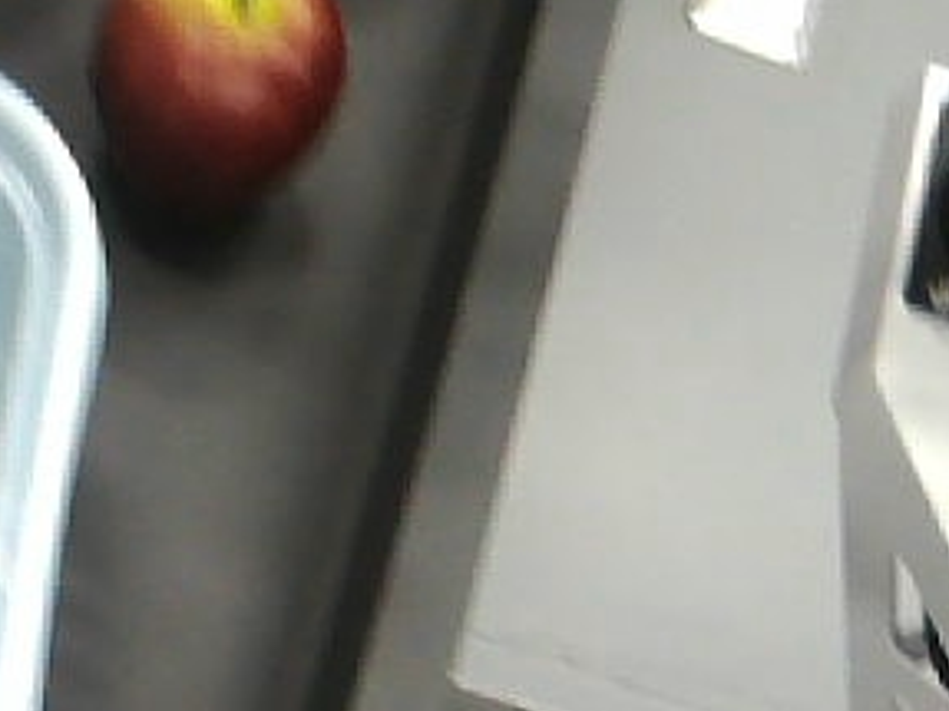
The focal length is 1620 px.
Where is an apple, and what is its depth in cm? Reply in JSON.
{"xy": [219, 61], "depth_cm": 45.3}
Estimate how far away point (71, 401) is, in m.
0.330
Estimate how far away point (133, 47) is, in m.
0.452
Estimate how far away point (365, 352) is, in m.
0.514
